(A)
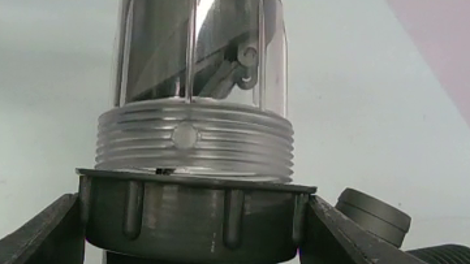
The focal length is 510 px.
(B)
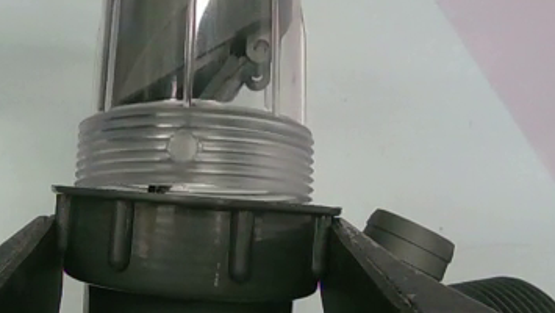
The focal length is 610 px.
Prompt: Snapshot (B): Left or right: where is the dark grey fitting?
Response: left

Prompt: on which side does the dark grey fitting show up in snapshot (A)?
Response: left

